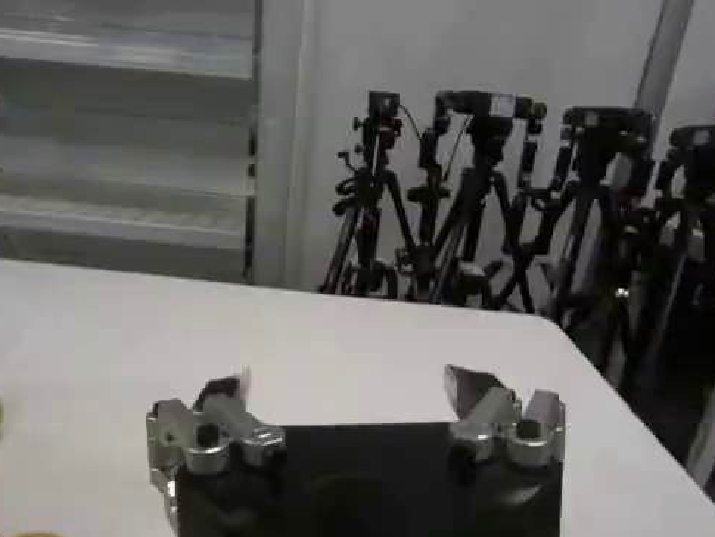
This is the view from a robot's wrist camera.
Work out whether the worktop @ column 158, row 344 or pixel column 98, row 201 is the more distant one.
pixel column 98, row 201
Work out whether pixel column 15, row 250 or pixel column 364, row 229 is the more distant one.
pixel column 15, row 250
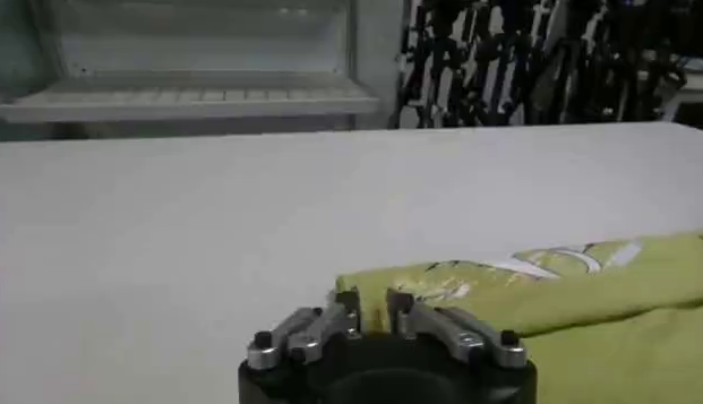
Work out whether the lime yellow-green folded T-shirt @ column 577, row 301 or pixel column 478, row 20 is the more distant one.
pixel column 478, row 20
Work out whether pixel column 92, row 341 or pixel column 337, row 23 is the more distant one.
pixel column 337, row 23
